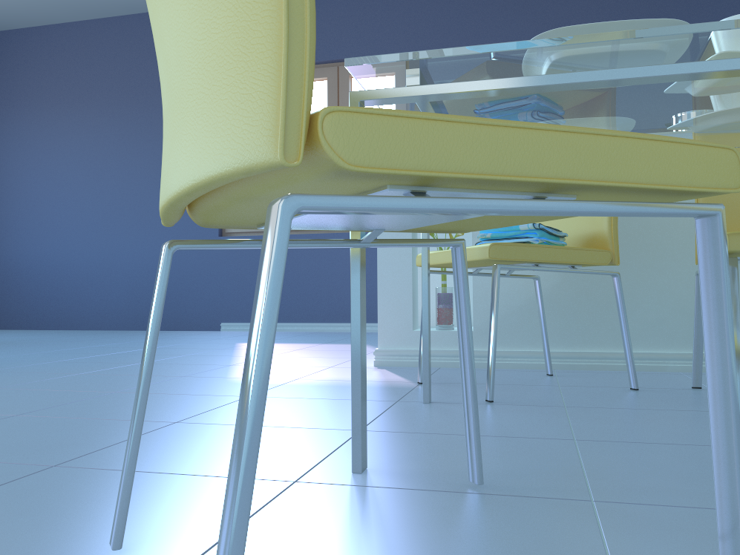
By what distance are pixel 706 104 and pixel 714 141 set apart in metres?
0.32

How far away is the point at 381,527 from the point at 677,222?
181 cm

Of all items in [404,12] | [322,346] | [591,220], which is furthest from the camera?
[404,12]

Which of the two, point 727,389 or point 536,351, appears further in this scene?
point 536,351

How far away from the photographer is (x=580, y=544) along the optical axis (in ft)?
2.20

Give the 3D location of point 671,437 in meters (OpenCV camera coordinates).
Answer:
(0.53, 0.28, 1.17)

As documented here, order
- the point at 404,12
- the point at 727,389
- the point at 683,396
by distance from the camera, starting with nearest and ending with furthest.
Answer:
the point at 727,389 → the point at 683,396 → the point at 404,12

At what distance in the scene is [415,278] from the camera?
2.44 metres

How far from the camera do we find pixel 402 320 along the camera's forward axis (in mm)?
2379

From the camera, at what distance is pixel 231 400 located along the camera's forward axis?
162cm

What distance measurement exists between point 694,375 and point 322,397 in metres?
0.99

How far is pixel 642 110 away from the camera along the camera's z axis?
117 cm

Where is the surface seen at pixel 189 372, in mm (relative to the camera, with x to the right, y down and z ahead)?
(-610, 323, 2223)

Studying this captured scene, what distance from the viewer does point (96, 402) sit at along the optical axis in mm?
1605

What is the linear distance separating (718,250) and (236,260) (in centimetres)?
457

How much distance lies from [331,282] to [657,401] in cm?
333

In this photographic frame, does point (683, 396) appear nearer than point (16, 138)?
Yes

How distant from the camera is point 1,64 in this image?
549 centimetres

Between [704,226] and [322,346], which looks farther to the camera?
[322,346]

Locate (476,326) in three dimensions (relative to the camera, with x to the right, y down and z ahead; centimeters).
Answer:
(37, 17, 232)

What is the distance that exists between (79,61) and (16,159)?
38.2 inches

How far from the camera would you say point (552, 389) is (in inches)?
69.9

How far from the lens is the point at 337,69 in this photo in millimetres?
4825
